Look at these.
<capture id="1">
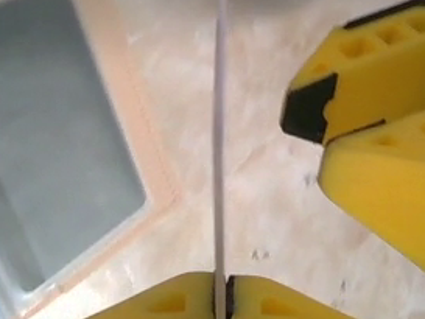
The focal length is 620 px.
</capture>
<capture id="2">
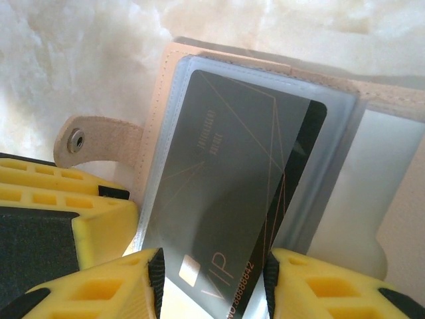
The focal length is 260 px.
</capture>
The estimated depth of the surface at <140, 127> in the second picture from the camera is 0.132 meters.
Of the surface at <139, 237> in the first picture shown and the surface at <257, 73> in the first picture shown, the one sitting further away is the surface at <257, 73> in the first picture shown.
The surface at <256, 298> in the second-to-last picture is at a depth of 0.085 meters.
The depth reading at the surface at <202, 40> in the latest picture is 0.112 meters.
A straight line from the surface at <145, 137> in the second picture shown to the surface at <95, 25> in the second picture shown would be 0.075 meters long.
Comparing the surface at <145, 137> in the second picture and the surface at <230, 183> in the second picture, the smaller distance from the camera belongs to the surface at <230, 183> in the second picture.
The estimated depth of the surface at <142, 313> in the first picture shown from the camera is 0.080 meters.
